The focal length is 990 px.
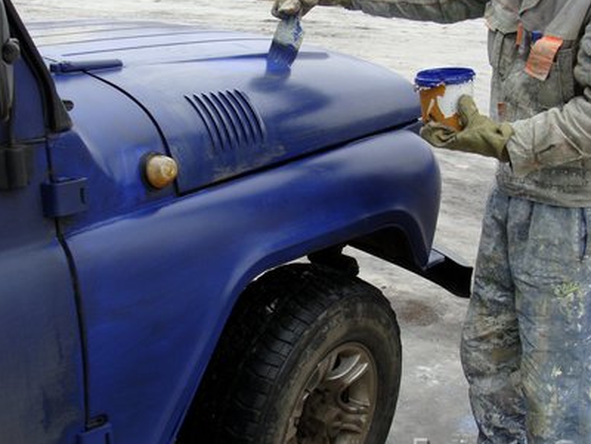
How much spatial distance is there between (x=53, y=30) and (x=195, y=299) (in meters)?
1.33

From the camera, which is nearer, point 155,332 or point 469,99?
point 155,332

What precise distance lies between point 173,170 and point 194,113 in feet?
0.80

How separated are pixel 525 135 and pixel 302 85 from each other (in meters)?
0.63

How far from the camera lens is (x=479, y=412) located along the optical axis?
10.7 ft

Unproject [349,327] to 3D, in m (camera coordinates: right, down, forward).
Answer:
(0.15, 0.29, 2.77)

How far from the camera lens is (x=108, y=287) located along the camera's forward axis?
79.8 inches

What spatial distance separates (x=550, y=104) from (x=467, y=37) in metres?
10.7

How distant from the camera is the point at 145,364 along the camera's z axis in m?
2.15

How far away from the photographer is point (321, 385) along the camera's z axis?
2793 millimetres

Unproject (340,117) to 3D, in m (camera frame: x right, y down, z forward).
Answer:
(0.13, -0.29, 2.77)

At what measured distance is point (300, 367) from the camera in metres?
2.62

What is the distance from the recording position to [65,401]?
2.02 meters

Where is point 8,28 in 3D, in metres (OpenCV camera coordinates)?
(-0.51, -0.34, 1.74)

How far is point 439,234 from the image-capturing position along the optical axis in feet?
18.8

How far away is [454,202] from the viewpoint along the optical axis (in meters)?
6.29

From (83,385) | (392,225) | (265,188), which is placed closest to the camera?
(83,385)

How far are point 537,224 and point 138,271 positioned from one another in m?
1.24

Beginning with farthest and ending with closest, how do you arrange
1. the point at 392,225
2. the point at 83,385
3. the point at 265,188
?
the point at 392,225 → the point at 265,188 → the point at 83,385

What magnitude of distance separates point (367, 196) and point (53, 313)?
110 centimetres

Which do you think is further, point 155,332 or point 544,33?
point 544,33

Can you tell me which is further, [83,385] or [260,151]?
[260,151]

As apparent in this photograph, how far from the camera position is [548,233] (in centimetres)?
278
